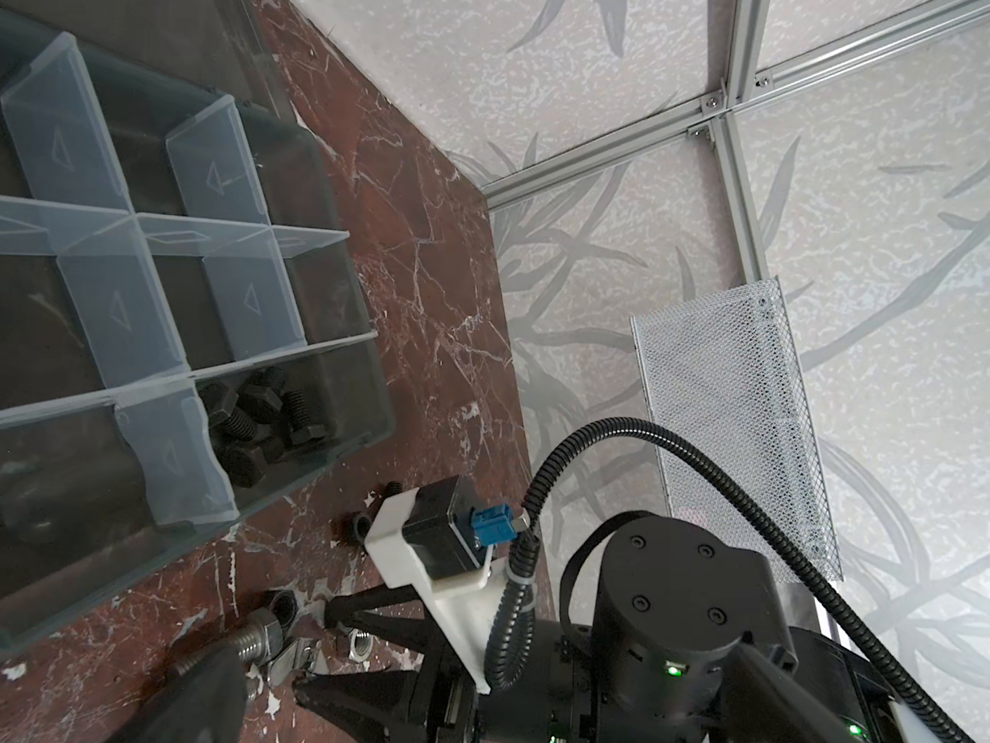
Project the fingertip-to-bolt at (258, 637) vector onto the approach axis: how long is it?
a. 110 millimeters b. 162 millimeters
a.

How much further along its pointing direction must the tool tip go to reach the level of the dark grey plastic organizer case at (57, 259)?
a. 80 millimeters b. 152 millimeters
b.

The dark grey plastic organizer case at (57, 259) relative to the end effector axis, up/down, as seen from the wrist camera?
a. down 47 millimeters b. up 47 millimeters
b.

How far do I shift left or right to line up with the bolt at (258, 637)?
a. right 118 millimeters b. left 118 millimeters
b.

Is the dark grey plastic organizer case at (57, 259) left or right of the gripper, and by how much?
a. left 186 millimeters b. right 186 millimeters
a.

